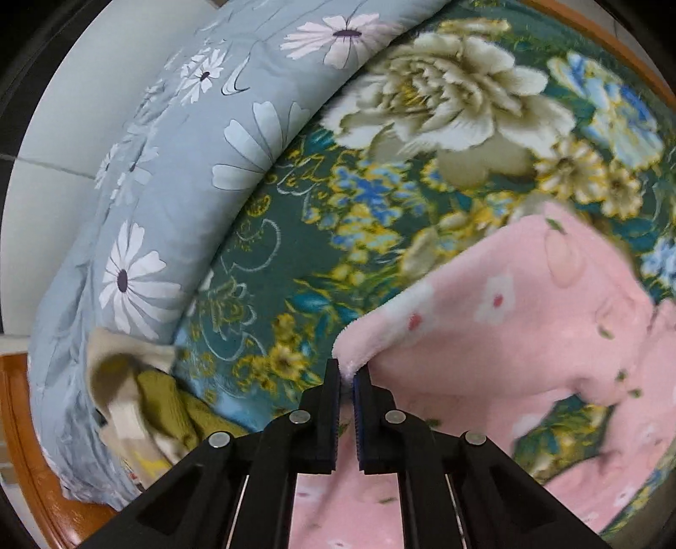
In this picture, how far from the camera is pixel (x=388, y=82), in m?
0.23 meters
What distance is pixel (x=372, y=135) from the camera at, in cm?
24 centimeters
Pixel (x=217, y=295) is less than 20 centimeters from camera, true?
no
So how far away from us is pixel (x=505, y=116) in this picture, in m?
0.18 meters
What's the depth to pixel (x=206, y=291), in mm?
331 millimeters
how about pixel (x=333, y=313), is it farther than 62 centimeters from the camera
no
